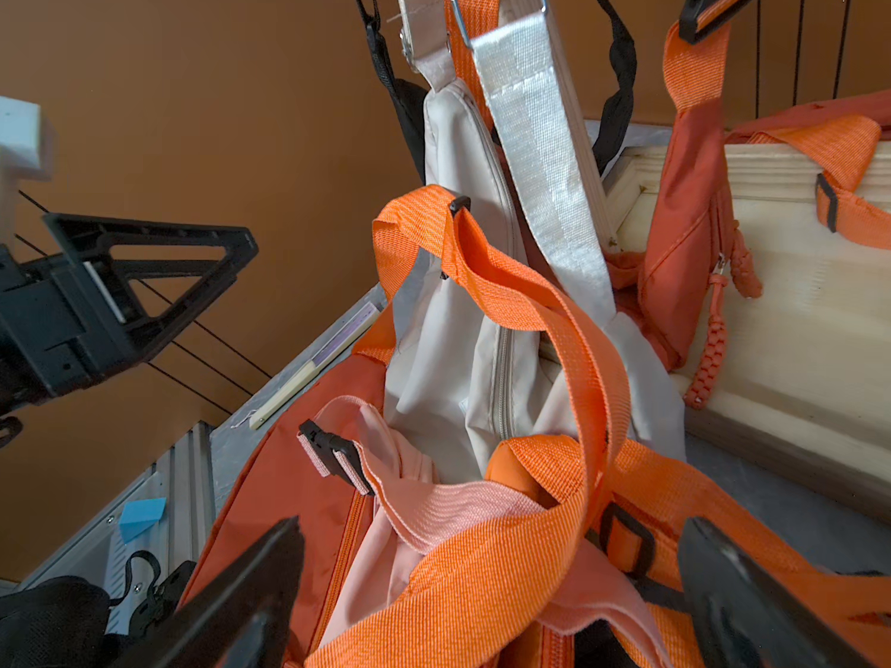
In the wrist view, how should the gripper be shifted to sit in line with the orange strap @ (x=837, y=144)?
Answer:
right: 255 mm, then up: 60 mm
Determine if the end effector, advanced 500 mm along its pointing direction, would still be short of the orange strap @ (x=837, y=144). Return a boolean.
Answer:
false
